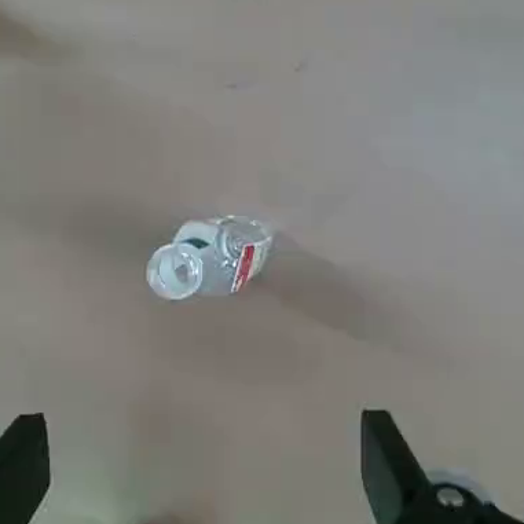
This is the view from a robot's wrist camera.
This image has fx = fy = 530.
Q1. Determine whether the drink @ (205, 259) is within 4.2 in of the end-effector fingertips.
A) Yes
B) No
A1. B)

